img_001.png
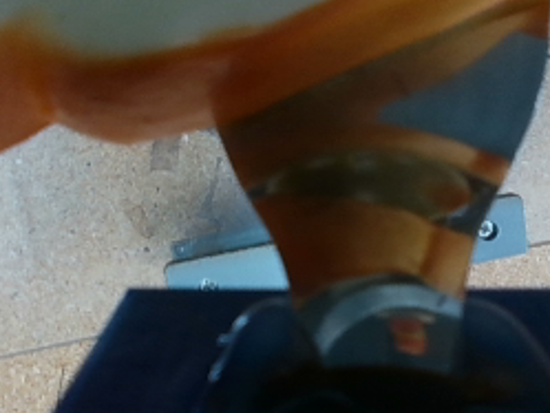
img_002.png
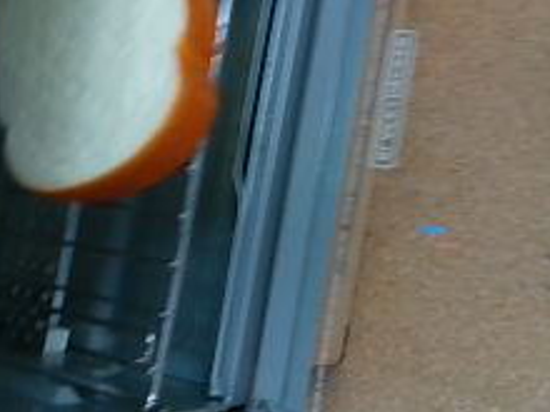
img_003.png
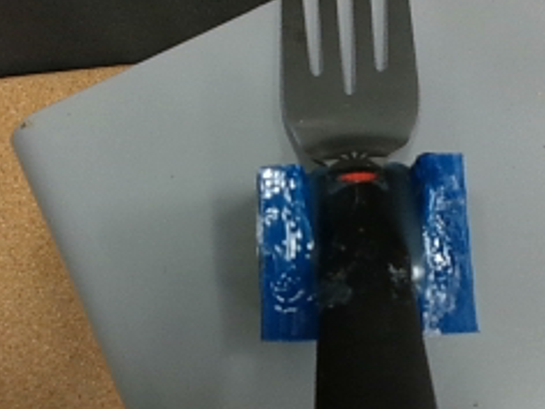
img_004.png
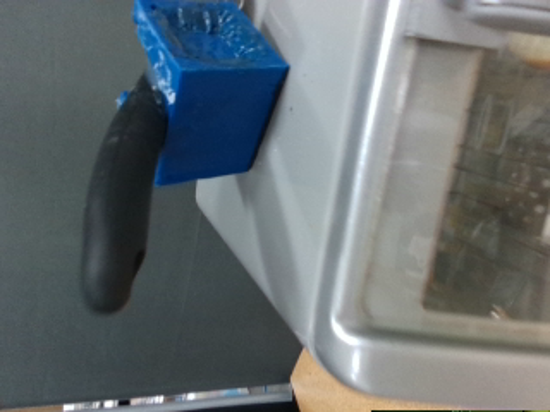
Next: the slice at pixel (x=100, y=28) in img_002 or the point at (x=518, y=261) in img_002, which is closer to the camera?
In the depth comparison of the slice at pixel (x=100, y=28) in img_002 and the point at (x=518, y=261) in img_002, the closer one is the slice at pixel (x=100, y=28) in img_002.
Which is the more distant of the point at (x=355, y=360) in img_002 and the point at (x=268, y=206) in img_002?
Of the point at (x=355, y=360) in img_002 and the point at (x=268, y=206) in img_002, the one sitting further away is the point at (x=355, y=360) in img_002.
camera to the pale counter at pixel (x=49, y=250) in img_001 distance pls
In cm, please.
From where the picture was taken, the pale counter at pixel (x=49, y=250) in img_001 is about 28.9 centimetres away.
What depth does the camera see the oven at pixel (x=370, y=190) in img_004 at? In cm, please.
The camera is separated from the oven at pixel (x=370, y=190) in img_004 by 13.5 centimetres.
